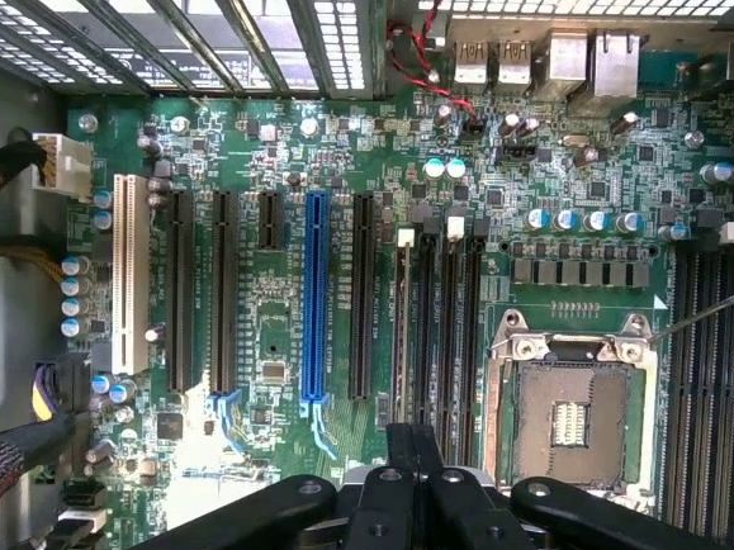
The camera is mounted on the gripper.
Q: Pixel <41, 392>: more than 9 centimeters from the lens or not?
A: yes
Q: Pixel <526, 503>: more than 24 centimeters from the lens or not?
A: no
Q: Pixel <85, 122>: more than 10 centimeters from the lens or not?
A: yes
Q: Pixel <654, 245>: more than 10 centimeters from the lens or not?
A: yes
